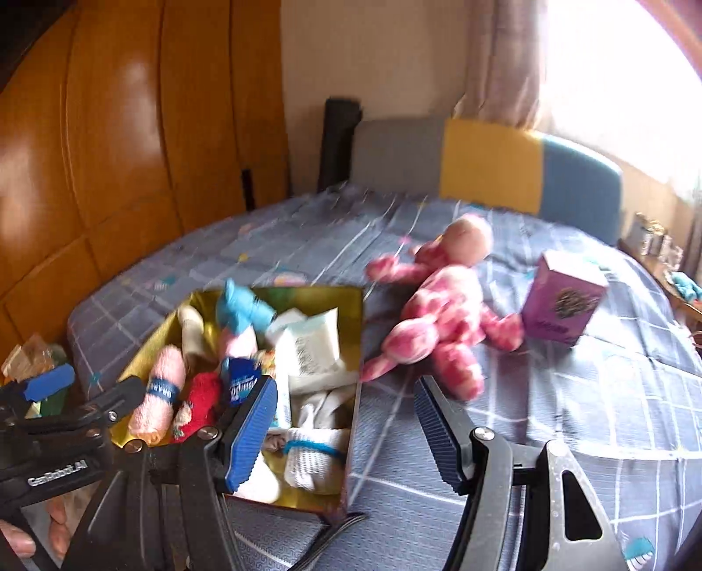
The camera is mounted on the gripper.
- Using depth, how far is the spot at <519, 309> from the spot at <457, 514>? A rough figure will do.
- roughly 0.33 metres
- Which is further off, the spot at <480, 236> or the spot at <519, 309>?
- Farther: the spot at <519, 309>
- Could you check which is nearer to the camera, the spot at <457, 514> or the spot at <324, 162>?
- Going with the spot at <457, 514>.
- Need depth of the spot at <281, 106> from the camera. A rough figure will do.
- About 1.14 metres.
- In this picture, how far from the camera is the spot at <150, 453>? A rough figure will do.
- It's 0.06 metres away.
